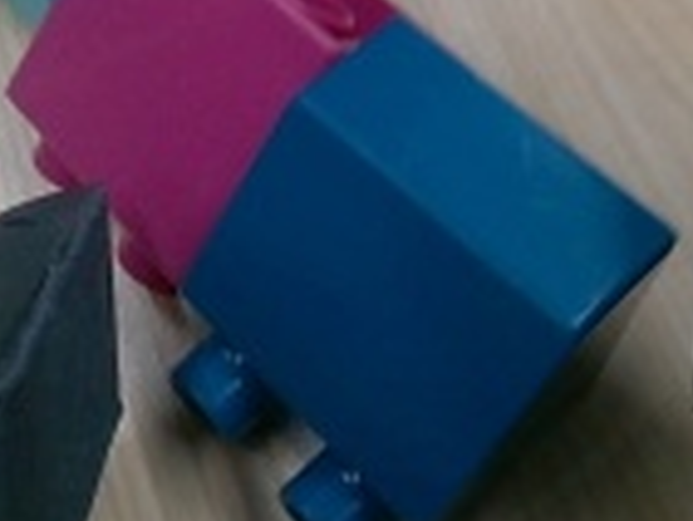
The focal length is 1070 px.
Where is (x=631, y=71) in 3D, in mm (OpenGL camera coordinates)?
(35, 23, -130)

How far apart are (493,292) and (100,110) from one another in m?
0.05

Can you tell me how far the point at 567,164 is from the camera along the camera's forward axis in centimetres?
8.8

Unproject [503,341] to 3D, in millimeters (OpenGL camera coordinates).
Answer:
(12, -6, -84)

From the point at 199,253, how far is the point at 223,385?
0.01m

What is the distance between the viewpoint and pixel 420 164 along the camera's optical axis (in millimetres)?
87

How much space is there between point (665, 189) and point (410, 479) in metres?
0.05

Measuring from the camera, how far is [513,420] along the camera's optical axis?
0.09m

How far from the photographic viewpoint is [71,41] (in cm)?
10.7

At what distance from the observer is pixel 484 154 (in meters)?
0.09

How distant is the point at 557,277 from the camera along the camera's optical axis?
83 mm

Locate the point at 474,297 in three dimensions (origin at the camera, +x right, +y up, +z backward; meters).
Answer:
(0.010, -0.003, -0.085)

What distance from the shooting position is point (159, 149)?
10.3cm

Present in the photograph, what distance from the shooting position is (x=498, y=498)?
0.11 m

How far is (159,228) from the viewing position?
10.4cm
